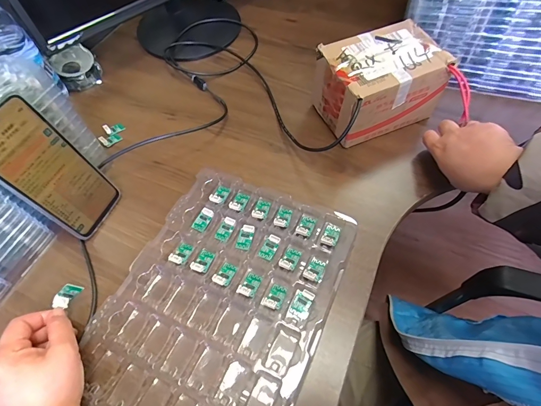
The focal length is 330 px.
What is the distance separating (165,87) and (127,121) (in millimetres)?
89

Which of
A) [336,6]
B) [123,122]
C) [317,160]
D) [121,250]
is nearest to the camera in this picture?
[121,250]

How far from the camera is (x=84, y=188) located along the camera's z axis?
1.259 ft

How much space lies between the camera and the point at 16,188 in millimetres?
323

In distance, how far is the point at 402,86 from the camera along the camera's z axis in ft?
1.30

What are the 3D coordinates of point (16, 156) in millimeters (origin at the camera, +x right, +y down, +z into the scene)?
(-247, -45, 318)

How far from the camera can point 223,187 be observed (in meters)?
0.42

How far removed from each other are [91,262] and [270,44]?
0.47 meters

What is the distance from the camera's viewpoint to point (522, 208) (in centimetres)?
30.2

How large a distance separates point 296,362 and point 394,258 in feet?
3.12

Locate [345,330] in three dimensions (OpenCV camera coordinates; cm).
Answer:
(7.5, 12.9, 33.0)

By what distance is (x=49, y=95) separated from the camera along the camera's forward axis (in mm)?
369

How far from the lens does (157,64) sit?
1.896 ft

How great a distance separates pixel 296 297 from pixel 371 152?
23.4cm

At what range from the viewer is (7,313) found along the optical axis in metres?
0.35

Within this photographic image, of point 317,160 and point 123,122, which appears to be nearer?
point 317,160

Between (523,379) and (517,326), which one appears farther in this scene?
(517,326)

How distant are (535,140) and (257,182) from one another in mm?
294

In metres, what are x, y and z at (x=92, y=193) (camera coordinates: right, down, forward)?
(-0.214, -0.011, 0.394)

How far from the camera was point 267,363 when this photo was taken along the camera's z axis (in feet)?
1.02

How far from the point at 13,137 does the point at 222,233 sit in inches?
8.93

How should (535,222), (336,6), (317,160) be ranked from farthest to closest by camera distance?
(336,6)
(317,160)
(535,222)
